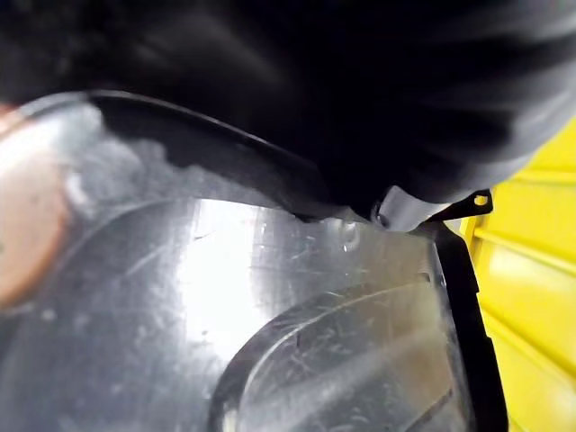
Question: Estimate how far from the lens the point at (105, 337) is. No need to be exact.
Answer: Roughly 0.06 metres.

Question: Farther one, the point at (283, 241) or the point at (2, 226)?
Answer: It would be the point at (283, 241).

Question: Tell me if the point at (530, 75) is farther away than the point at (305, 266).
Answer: No

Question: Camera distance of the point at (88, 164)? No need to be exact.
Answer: Close to 0.06 metres.

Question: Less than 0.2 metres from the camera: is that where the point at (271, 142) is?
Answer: Yes

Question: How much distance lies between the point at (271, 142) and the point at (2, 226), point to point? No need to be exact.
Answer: Somewhere around 0.06 metres.

